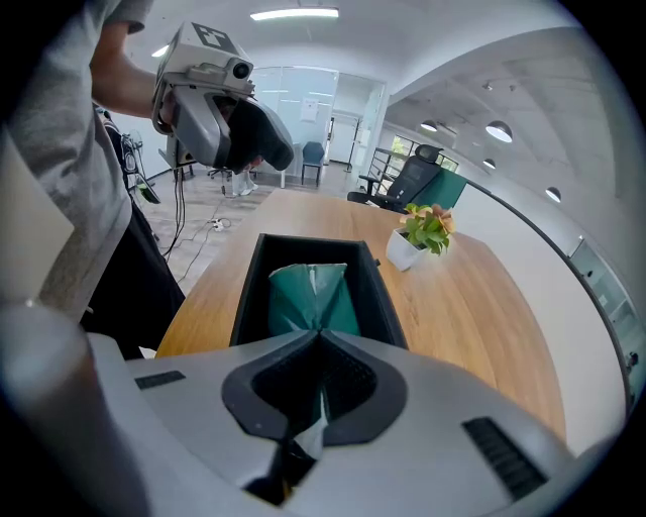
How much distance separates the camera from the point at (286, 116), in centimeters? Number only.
246.2
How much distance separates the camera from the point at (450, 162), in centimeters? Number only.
372.4
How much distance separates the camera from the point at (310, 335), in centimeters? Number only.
10.0
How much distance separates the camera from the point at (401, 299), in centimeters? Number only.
24.9
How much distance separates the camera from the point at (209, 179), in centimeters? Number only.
263.9
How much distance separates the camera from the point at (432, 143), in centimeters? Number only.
355.1
